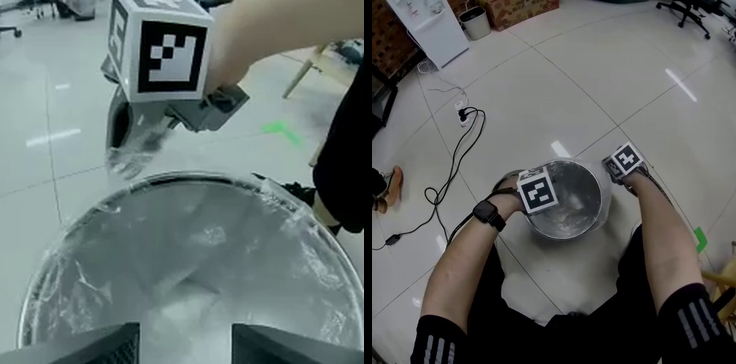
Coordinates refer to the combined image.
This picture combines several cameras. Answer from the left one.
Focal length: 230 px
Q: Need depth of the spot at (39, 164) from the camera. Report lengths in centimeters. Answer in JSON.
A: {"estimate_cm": 60.1}
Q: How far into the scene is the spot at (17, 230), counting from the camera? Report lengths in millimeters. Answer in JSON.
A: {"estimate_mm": 455}
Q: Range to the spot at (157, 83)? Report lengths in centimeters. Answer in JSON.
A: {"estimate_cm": 17.0}
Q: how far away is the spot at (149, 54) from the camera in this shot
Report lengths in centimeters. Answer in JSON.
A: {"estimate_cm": 15.5}
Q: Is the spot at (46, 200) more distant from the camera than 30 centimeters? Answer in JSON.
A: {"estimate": true}
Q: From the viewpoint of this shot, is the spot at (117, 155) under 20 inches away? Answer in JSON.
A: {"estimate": true}
